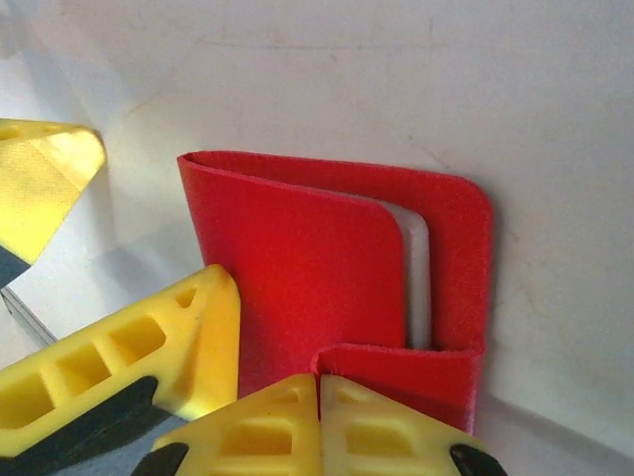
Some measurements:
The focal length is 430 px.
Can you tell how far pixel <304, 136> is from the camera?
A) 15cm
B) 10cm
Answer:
B) 10cm
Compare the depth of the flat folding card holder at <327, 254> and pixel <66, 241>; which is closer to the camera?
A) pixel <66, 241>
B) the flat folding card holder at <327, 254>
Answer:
B) the flat folding card holder at <327, 254>
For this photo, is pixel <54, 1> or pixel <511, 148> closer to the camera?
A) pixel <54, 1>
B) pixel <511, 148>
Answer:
B) pixel <511, 148>
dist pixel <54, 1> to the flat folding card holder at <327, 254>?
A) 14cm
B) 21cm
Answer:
A) 14cm
